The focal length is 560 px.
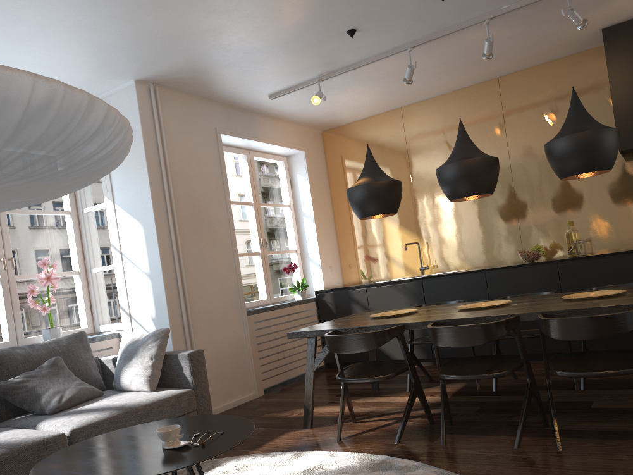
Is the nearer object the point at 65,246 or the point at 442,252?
the point at 442,252

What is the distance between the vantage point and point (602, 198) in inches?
210

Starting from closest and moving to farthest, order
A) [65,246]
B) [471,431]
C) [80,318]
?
[471,431]
[80,318]
[65,246]

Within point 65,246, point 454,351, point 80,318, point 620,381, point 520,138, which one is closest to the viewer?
point 620,381

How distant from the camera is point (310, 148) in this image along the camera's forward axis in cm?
668

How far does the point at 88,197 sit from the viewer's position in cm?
3030

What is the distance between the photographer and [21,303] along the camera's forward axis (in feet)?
156

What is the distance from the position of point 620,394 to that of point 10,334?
173 inches

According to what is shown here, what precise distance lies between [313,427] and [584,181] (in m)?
3.56

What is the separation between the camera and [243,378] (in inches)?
197

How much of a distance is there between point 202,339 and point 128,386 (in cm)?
100

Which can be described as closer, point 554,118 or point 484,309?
point 484,309

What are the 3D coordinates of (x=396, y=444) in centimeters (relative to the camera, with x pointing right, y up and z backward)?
(47, -121, -319)

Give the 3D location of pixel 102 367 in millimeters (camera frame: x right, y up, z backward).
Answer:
(-1651, -1005, -4249)

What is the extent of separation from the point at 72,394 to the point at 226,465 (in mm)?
1104

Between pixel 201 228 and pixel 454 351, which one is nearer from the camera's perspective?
pixel 201 228

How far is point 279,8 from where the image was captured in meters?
3.74

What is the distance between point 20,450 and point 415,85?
4.66 m

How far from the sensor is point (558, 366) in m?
2.88

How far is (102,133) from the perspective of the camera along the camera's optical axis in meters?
1.74

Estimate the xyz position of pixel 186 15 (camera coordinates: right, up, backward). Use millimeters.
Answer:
(-820, 1397, -3648)

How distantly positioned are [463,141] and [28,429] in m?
3.16

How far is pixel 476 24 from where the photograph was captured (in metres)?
4.37
